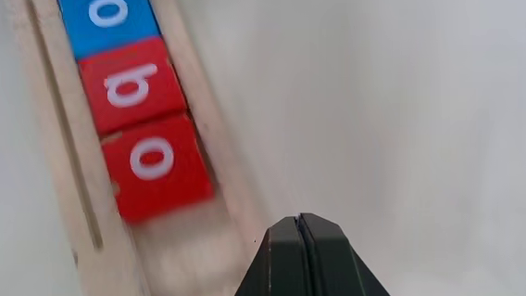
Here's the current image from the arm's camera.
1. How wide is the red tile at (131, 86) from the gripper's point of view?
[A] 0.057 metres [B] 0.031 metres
B
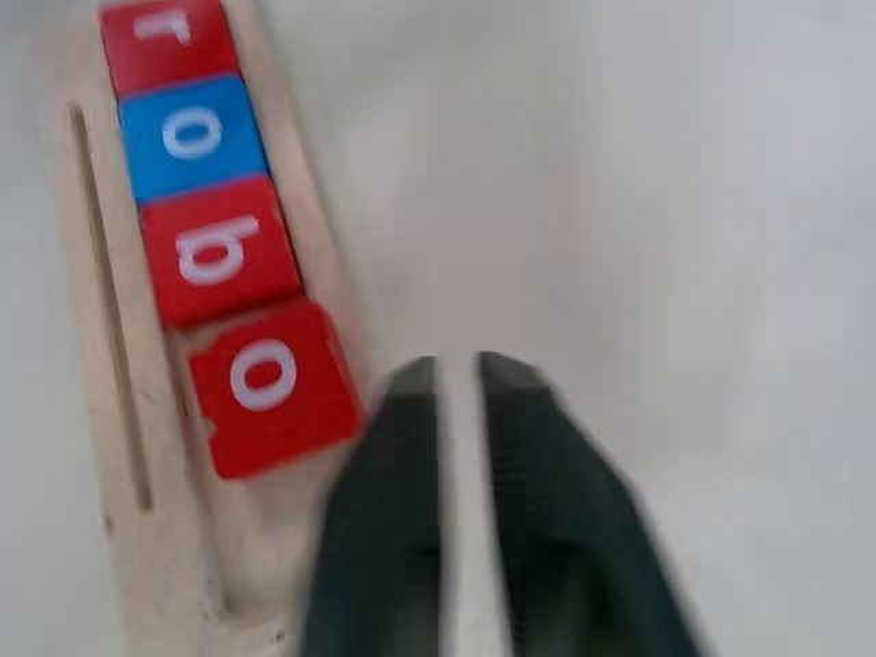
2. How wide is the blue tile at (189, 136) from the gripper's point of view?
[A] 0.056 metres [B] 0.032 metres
B
